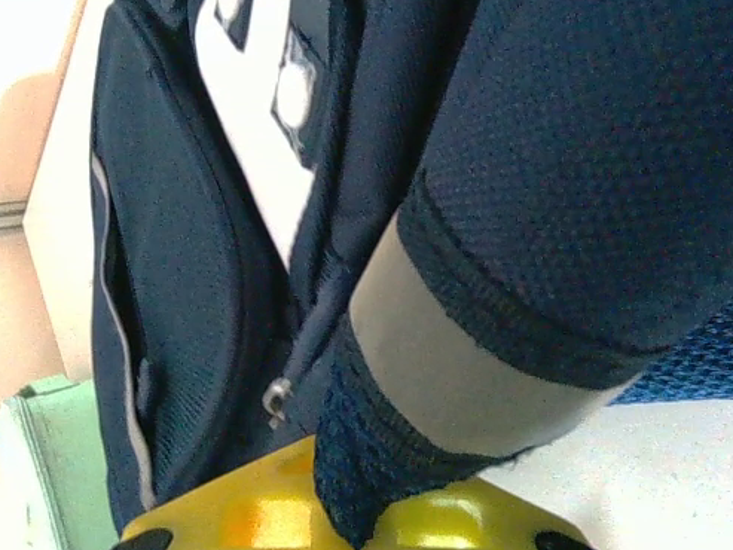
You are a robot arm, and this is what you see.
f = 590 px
Q: Which of pixel <249, 488> and pixel <628, 492> is the camera farther from?
A: Pixel <628, 492>.
Q: Compute the depth of pixel <356, 543> in camera coordinates. Roughly is fine.
A: Somewhere near 6 centimetres.
Q: how far away is pixel <27, 12> from the camera in this shot
Roughly is fine.
A: About 47 centimetres from the camera.
Q: I'd like the distance from the camera to pixel <58, 455>. Roughly is fine.
A: That's 50 centimetres.
Q: Quick one: depth of pixel <486, 523>? Roughly is fine.
A: Around 7 centimetres.
Q: Judging from the image, how far is pixel <27, 12> from pixel <628, 492>? Roughly is fine.
A: About 55 centimetres.
Q: In this image, is pixel <599, 467> over 43 centimetres away from the camera? Write 1 for yes and 0 for no.
A: 0
Q: How distant is pixel <249, 488> from pixel <58, 455>? Roughly is fine.
A: ~51 centimetres
